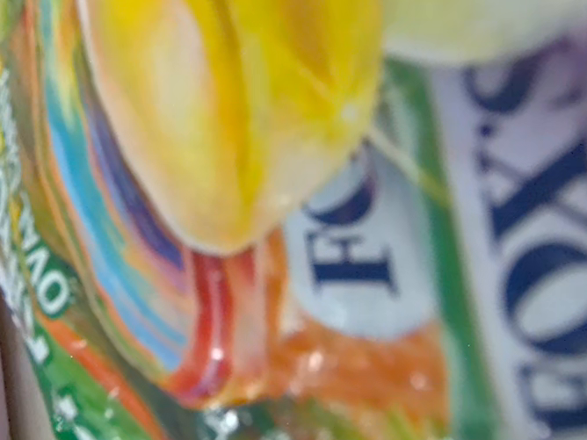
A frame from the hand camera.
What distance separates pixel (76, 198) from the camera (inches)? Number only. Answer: 2.6
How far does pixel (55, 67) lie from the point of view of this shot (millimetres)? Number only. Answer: 69
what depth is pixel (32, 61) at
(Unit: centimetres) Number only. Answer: 7.3
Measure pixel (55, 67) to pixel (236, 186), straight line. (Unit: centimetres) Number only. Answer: 3.1
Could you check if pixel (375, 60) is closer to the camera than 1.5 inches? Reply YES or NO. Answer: NO
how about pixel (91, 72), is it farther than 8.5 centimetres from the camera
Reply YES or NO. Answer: NO
